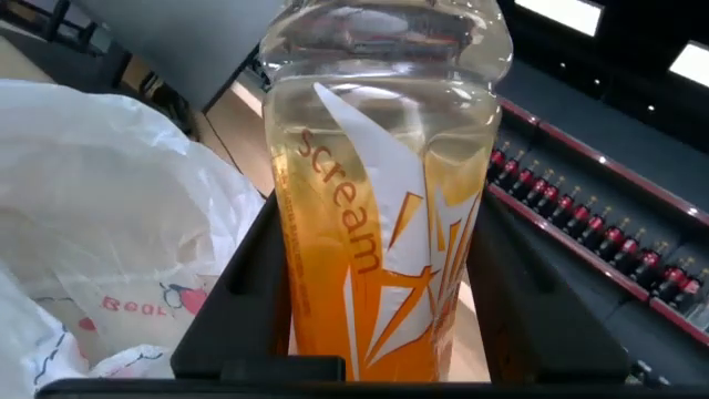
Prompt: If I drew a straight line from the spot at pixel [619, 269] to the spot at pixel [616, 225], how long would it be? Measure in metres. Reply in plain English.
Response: A straight line from the spot at pixel [619, 269] to the spot at pixel [616, 225] would be 0.19 m long.

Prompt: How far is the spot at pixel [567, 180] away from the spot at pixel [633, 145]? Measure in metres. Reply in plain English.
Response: A string stretched from the spot at pixel [567, 180] to the spot at pixel [633, 145] would measure 0.32 m.

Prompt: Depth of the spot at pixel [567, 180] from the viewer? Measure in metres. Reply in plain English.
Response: The spot at pixel [567, 180] lies at roughly 1.68 m from the camera.

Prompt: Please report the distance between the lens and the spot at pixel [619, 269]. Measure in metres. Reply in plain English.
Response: The range from the camera to the spot at pixel [619, 269] is 1.52 m.

